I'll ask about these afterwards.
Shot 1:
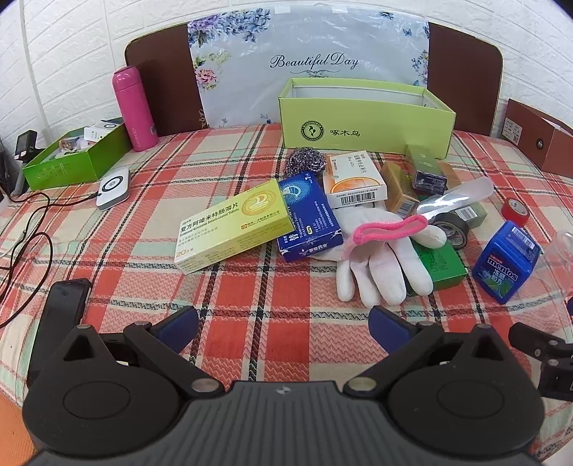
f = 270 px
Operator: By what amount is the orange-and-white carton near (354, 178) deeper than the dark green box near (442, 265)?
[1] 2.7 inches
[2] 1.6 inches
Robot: 1
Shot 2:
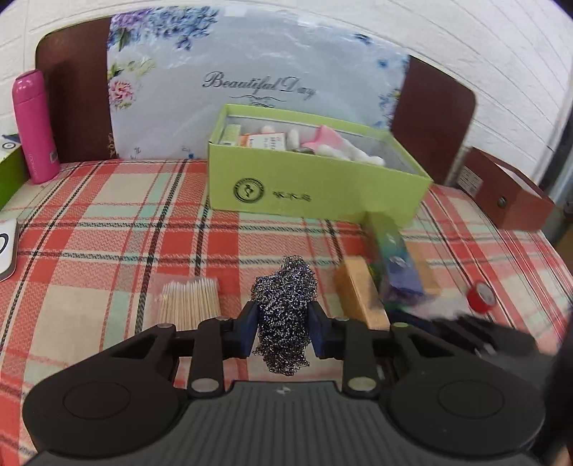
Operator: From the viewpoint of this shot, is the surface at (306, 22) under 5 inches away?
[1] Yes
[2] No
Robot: 2
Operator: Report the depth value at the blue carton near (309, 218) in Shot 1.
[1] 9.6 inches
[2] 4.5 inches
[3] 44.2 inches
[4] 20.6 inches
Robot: 1
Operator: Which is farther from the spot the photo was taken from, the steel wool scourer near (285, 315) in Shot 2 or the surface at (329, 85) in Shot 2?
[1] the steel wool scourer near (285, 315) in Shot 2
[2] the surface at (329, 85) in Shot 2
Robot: 2
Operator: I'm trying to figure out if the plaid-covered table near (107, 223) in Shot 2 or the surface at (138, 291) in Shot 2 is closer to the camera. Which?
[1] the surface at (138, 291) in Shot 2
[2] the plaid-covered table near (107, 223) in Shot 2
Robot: 1
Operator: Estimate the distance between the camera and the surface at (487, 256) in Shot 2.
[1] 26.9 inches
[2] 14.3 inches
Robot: 2
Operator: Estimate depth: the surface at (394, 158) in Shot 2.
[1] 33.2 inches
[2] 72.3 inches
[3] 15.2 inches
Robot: 3
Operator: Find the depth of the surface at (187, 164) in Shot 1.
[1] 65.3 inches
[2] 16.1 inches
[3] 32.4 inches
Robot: 2
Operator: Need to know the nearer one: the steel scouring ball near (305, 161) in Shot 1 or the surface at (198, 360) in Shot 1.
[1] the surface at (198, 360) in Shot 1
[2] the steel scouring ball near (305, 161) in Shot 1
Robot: 1
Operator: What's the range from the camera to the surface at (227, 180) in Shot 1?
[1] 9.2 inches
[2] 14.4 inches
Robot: 2
